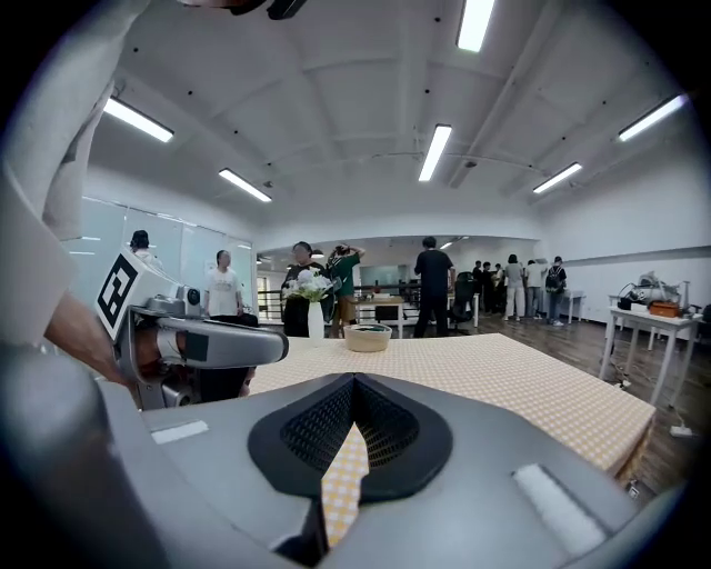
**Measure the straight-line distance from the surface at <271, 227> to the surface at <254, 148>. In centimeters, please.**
212.1 centimeters.

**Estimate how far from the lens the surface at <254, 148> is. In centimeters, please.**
236.1 centimeters.

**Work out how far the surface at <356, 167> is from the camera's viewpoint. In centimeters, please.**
325.7 centimeters.

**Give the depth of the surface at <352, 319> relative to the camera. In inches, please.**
104.0 inches.

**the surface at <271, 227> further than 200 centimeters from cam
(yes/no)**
Yes.

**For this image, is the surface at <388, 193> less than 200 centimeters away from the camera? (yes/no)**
No.

